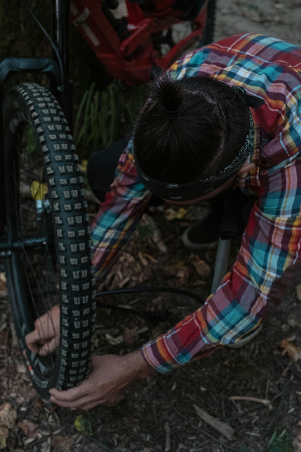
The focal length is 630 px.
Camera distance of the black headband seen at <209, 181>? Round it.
42 in
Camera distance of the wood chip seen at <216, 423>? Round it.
55 in
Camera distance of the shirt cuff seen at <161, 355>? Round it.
48 in
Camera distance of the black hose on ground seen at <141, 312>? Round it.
61 in
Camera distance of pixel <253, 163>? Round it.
46 in
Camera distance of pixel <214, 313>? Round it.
47 in
